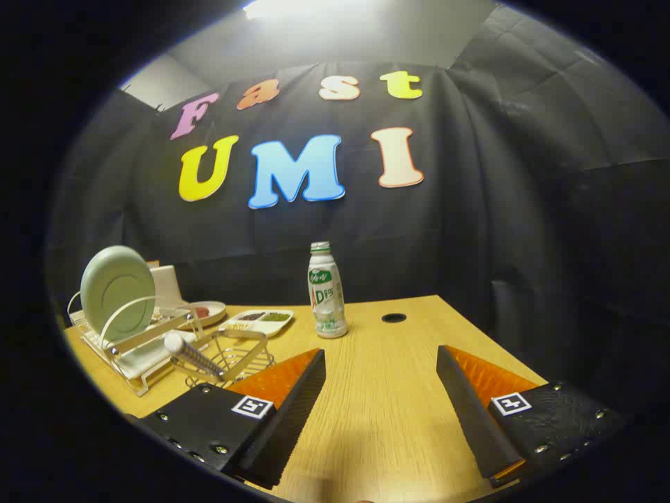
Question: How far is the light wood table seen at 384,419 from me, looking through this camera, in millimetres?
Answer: approx. 149 millimetres

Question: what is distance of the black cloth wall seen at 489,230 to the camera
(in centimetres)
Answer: approx. 66.0 centimetres

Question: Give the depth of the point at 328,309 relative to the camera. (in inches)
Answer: approx. 15.2 inches

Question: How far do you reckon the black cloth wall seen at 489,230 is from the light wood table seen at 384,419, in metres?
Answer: approx. 0.758 metres

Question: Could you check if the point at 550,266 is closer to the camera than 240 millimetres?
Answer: no

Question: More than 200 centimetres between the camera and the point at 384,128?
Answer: no

